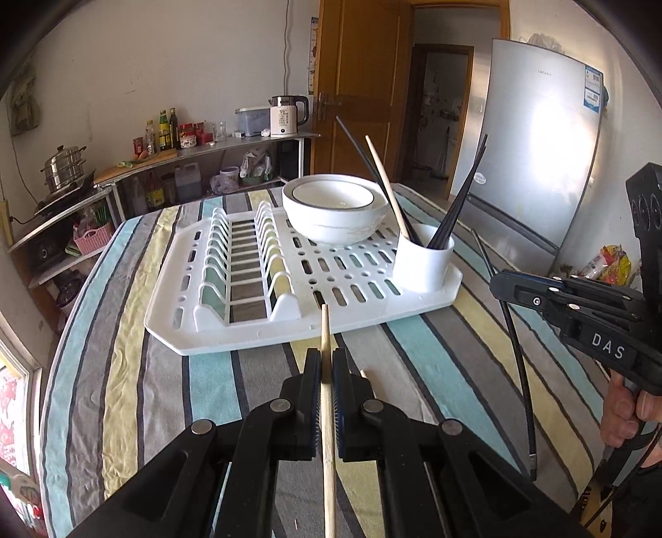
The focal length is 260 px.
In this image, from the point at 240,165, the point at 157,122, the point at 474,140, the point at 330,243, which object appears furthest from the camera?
the point at 474,140

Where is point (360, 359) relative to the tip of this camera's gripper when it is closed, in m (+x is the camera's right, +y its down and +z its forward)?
(0.031, 0.031, 0.104)

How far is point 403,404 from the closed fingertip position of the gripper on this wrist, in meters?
0.114

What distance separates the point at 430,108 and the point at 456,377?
394.6 centimetres

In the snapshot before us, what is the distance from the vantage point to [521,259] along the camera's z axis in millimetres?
808

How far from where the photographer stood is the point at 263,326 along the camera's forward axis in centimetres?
24.2

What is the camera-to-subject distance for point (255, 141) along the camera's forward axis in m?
1.094

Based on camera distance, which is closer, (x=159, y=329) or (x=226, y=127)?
(x=159, y=329)

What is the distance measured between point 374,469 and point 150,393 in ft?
0.675

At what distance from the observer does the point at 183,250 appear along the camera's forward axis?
34.0cm

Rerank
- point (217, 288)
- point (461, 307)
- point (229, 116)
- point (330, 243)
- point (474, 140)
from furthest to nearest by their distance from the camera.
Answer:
point (474, 140)
point (229, 116)
point (330, 243)
point (461, 307)
point (217, 288)

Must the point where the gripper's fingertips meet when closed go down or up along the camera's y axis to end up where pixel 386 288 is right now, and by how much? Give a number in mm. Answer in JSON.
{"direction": "up", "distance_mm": 36}

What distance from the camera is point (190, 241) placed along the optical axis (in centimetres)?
36.3

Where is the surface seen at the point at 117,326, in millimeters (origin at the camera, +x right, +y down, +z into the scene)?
(-261, 45, 232)

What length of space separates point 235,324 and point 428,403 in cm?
19.7

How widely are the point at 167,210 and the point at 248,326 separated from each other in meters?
0.427

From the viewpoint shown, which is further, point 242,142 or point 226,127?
point 226,127

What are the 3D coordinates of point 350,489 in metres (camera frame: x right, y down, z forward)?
(0.016, 0.145, 0.143)

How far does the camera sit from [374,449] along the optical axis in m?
0.067

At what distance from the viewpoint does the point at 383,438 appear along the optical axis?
6.5cm

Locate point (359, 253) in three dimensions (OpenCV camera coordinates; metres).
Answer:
(0.045, -0.051, 0.360)

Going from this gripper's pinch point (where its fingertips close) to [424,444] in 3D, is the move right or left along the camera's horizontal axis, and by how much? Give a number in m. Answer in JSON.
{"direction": "right", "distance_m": 0.030}

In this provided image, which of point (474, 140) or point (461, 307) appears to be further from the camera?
point (474, 140)

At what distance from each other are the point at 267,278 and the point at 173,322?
0.408 feet

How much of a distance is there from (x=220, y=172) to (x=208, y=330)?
1469 mm

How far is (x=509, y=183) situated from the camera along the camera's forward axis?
741 mm

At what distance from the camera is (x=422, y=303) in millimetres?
277
